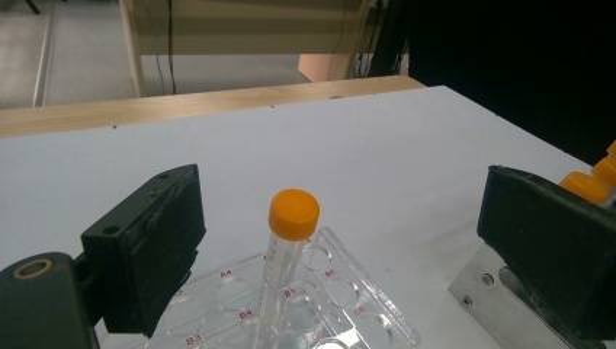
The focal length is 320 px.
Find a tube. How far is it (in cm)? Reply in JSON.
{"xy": [292, 213], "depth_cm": 12.9}
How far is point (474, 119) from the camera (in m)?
0.54
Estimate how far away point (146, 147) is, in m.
0.34
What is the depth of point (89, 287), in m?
0.06
